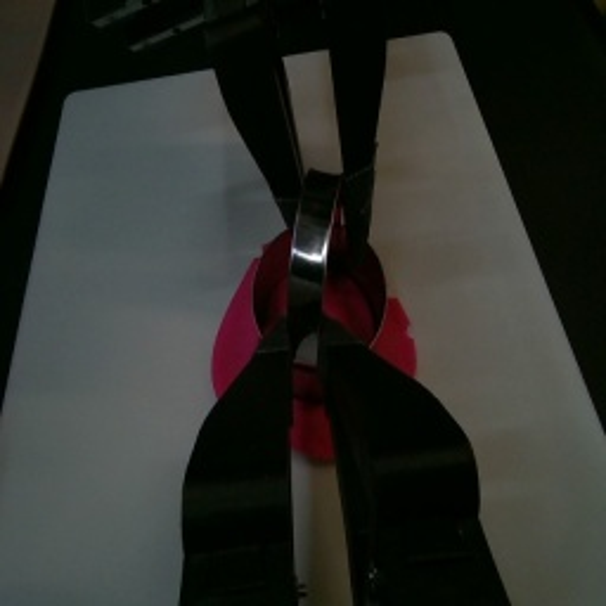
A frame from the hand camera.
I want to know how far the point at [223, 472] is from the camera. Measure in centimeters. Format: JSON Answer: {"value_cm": 7.4}
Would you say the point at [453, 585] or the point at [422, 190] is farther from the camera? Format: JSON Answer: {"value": "point at [422, 190]"}
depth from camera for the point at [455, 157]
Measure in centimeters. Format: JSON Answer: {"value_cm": 19.4}
